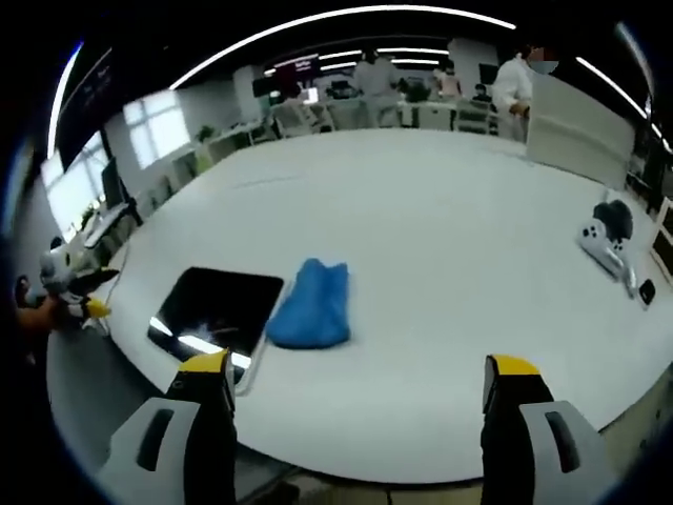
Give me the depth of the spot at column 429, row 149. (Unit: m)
~0.662 m
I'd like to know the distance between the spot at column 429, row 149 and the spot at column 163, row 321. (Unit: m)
~0.843 m
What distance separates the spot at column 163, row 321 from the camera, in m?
~0.247 m
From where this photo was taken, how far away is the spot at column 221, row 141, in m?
~3.289 m
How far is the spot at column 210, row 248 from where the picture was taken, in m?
~0.379 m
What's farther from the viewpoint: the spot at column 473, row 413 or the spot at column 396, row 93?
the spot at column 396, row 93
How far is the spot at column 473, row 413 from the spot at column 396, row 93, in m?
~2.792 m
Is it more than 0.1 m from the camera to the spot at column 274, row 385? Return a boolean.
true
